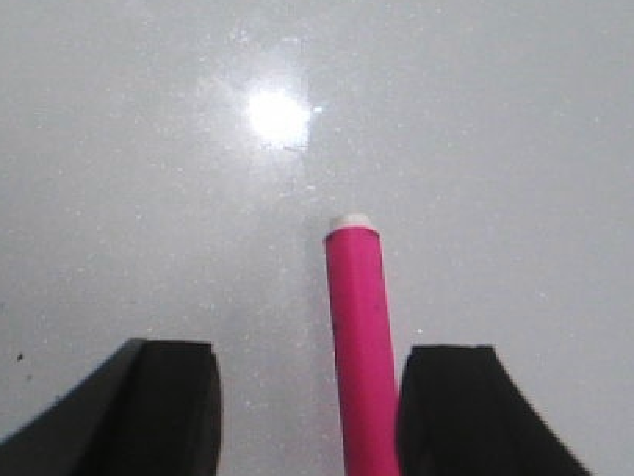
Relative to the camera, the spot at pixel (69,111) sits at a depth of 24.3 centimeters.
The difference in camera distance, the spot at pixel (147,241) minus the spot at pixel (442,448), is 13.8 centimeters.
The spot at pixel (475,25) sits 25.1 centimeters from the camera.
